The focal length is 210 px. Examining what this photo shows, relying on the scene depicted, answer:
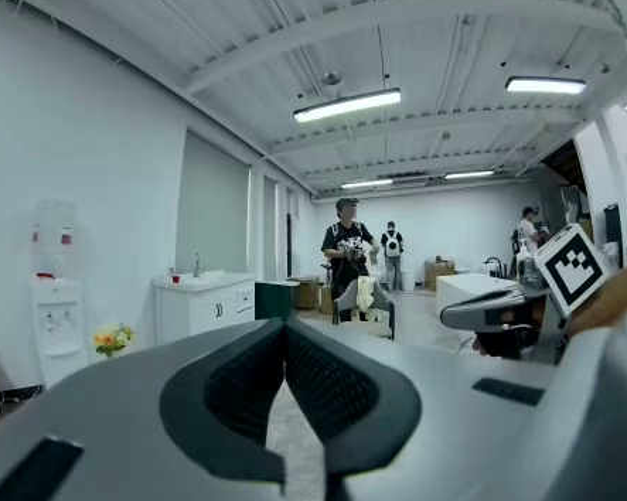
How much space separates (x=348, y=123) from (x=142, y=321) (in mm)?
3213

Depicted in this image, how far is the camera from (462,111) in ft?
7.841

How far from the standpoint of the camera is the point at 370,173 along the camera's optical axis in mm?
4461

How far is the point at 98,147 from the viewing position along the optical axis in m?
1.000

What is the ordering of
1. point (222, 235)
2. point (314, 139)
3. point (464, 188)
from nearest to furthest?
point (222, 235)
point (314, 139)
point (464, 188)

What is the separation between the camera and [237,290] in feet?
6.878

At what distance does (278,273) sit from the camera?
4.324 m

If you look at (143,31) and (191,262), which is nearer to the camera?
(143,31)

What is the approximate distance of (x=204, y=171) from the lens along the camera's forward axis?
7.591 ft

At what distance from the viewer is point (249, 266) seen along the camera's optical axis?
3338mm

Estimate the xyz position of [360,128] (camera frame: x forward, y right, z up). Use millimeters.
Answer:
(2842, 748, 1792)

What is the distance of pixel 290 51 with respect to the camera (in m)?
1.439

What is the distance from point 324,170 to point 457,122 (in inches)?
115.38

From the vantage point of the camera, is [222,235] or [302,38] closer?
[302,38]

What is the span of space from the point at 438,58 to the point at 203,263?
347.9 cm

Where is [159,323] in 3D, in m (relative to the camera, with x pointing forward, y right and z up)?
(1.601, -1.334, -0.710)

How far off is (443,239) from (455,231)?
355 mm

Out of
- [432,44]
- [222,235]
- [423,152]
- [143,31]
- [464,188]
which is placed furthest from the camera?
[464,188]

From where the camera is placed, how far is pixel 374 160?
4.225 meters

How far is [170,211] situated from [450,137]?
175.69 inches

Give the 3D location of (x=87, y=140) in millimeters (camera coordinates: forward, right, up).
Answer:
(900, -1659, 741)

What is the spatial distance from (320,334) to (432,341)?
2723 mm
